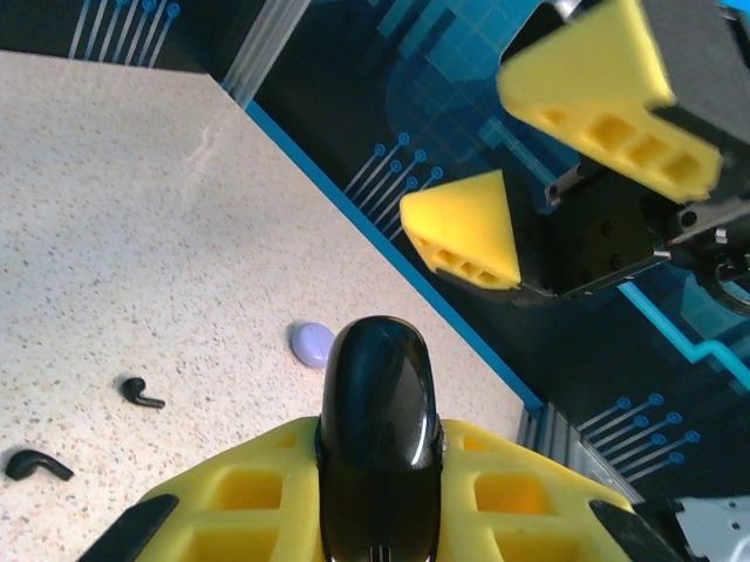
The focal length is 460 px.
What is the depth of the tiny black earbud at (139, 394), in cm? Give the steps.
Physical span ≈ 2.6 cm
Opposite edges: (126, 380), (152, 408)
Span in pixels = sqrt((152 - 126)^2 + (408 - 380)^2) = 38 px
Distance = focal length * physical span / span in pixels = 460 * 2.6 / 38 = 31.5 cm
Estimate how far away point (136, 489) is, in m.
0.283
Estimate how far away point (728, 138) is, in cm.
10.9
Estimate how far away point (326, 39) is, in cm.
70.0
